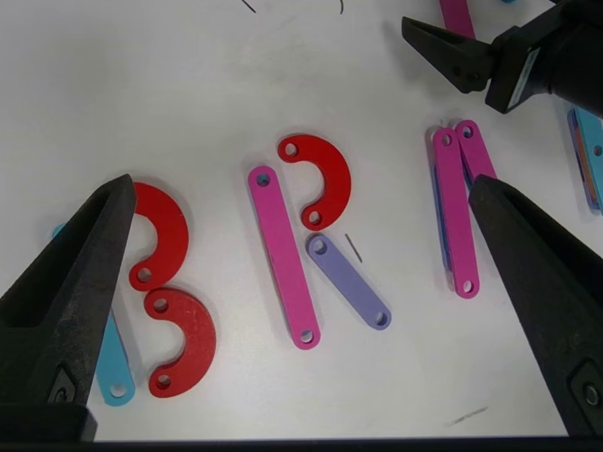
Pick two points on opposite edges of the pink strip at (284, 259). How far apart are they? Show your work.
Real span ≈ 13.1 cm
Edges: (258, 167), (309, 348)
Span in the image = √((309 − 258)² + (348 − 167)²) = 188 px
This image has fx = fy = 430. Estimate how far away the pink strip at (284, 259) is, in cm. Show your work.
Distance from the camera = focal length × real span / span in the image = 430 × 13.1 / 188 = 30.0 cm
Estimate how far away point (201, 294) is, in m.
0.29
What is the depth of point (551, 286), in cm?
8.6
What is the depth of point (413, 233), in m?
0.33
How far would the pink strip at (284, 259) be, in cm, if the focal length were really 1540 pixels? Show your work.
Distance from the camera = focal length × real span / span in the image = 1540 × 13.1 / 188 = 107.3 cm
